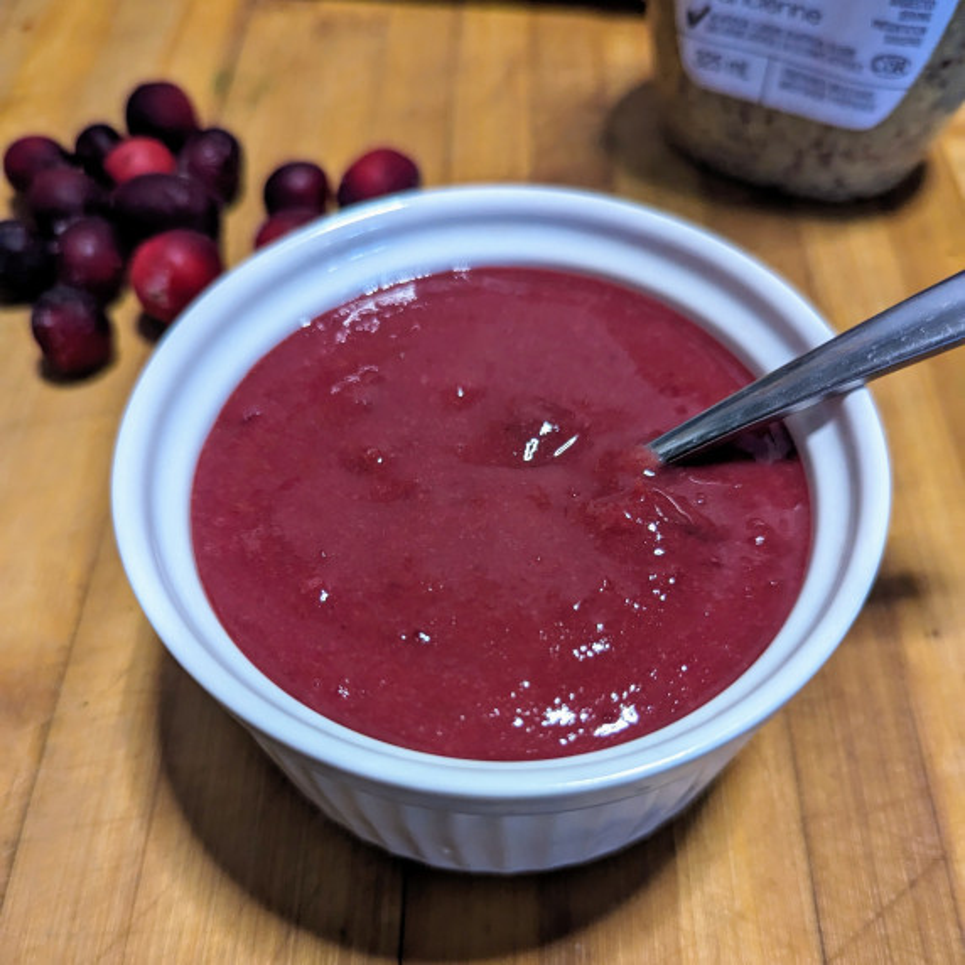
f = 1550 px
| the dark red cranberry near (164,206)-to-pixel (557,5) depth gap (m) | 0.075 |
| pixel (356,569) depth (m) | 0.199 |
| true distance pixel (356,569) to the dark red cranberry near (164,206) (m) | 0.106 |
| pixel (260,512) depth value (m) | 0.206 |
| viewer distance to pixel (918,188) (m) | 0.303 |
